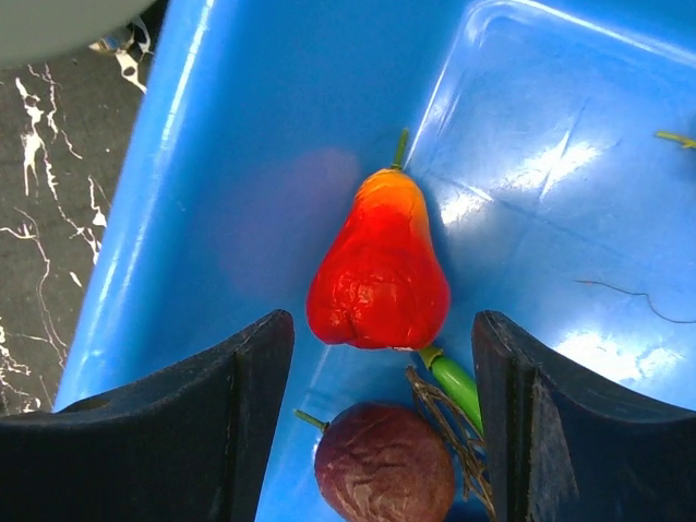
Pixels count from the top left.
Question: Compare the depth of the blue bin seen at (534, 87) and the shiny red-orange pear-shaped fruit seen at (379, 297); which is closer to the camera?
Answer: shiny red-orange pear-shaped fruit

